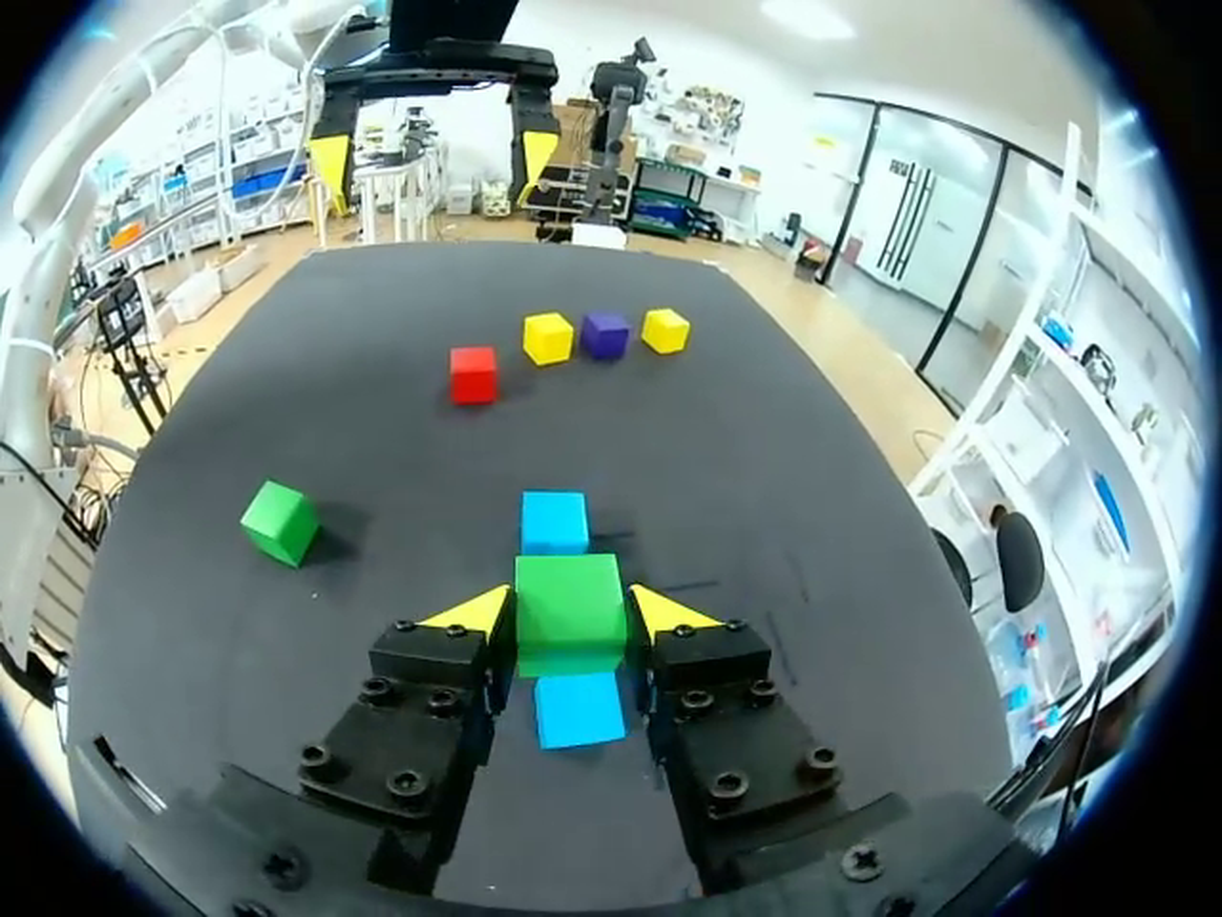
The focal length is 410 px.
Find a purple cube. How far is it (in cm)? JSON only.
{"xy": [606, 335], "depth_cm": 32.9}
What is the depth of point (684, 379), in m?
0.34
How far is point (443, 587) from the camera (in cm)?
18.2
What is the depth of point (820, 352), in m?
2.30
